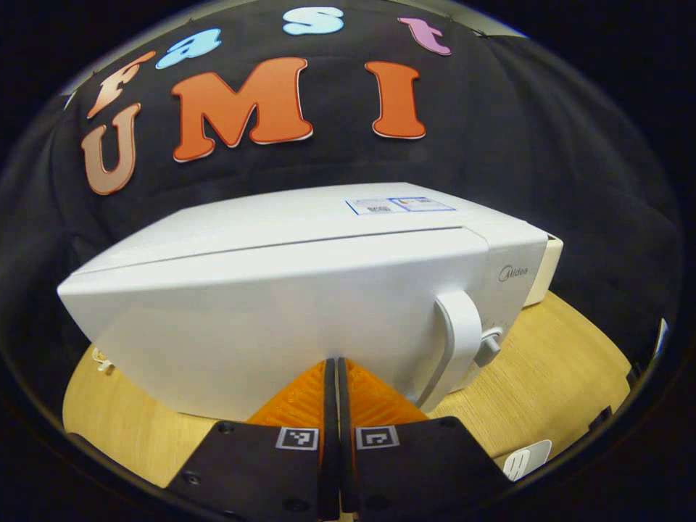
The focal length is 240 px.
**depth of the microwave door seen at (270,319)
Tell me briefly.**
Its depth is about 119 mm.

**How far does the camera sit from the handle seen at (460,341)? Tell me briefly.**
Its depth is about 118 mm.

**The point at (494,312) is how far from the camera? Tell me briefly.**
The depth is 164 mm.

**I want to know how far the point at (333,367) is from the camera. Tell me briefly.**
130 mm or so.

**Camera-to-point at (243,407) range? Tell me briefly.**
About 179 mm from the camera.

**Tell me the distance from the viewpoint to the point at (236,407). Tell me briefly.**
About 179 mm from the camera.

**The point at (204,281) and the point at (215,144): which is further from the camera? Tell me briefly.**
It would be the point at (215,144).

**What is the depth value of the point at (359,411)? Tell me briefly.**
85 mm or so.

